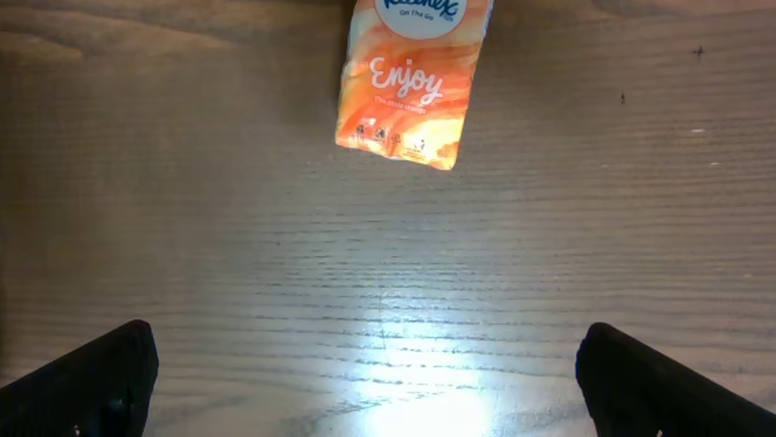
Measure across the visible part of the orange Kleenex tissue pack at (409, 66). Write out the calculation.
Real size ≈ 5.0 cm
Endpoints: (348, 51), (470, 81)
Size in pixels = √((470 - 348)² + (81 - 51)²) = 126 px
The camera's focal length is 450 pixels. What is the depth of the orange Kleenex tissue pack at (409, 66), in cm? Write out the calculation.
Distance from the camera = focal length · real size / size in pixels = 450 · 5.0 / 126 = 17.9 cm
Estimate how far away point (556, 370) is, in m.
0.225
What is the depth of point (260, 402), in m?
0.237
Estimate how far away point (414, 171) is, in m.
0.214
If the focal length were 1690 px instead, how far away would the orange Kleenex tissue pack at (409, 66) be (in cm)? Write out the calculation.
Distance from the camera = focal length · real size / size in pixels = 1690 · 5.0 / 126 = 67.1 cm
